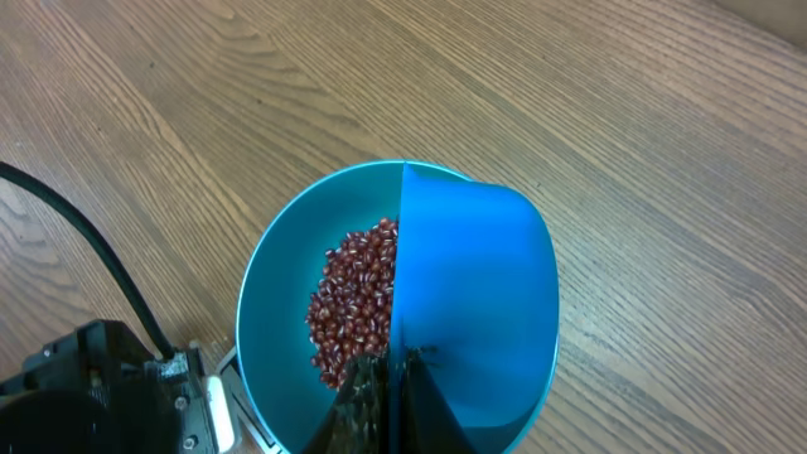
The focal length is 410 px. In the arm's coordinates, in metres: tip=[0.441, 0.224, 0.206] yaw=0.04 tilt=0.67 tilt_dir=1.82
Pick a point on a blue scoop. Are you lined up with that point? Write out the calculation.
Blue scoop: pixel (474, 303)
Going straight down, the gripper lands at: (448, 336)
Offset right in the picture ≈ 0.018 m
Offset up in the picture ≈ 0.017 m
Picture right, in the arm's axes = (cos(yaw), sin(yaw)) = (cos(0.04), sin(0.04)) = (0.999, 0.040)
Picture up, in the arm's axes = (-sin(yaw), cos(yaw)) = (-0.040, 0.999)
Move = offset right * picture right + offset up * picture up = 0.018 * (0.999, 0.040) + 0.017 * (-0.040, 0.999) = (0.017, 0.018) m
Goal = tip + move = (0.441, 0.224) + (0.017, 0.018) = (0.458, 0.242) m
Distance to move = sqrt(0.017^2 + 0.018^2) = 0.025 m
Lined up (within 0.02 m)? 0.025 >= 0.02, so no
